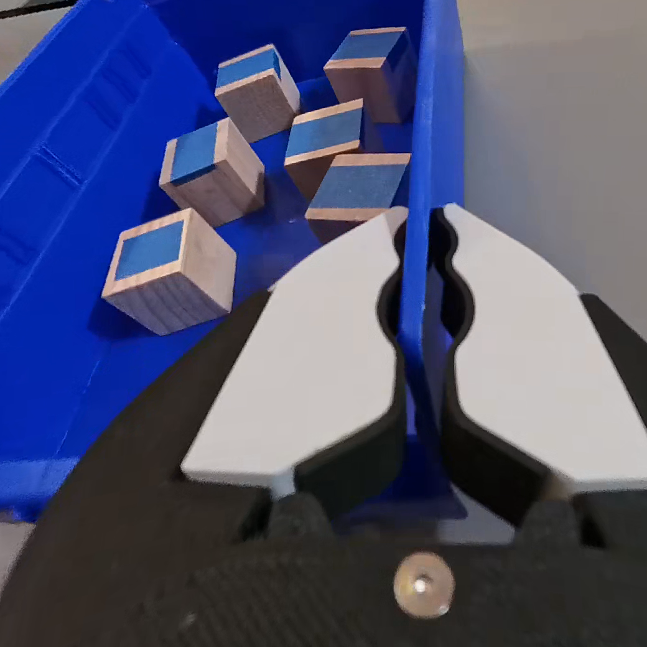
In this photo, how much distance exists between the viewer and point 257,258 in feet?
0.874

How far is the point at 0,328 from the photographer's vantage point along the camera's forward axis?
0.241 meters

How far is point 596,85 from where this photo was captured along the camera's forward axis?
0.775ft

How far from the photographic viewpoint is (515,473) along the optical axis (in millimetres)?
69

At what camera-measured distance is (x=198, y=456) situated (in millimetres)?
75

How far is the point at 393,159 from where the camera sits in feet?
0.670

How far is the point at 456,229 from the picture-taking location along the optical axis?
0.362 feet

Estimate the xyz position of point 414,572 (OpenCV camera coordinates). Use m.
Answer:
(0.010, 0.025, 0.057)

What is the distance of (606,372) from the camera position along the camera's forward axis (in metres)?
0.075

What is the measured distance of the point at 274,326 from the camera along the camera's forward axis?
9.3cm
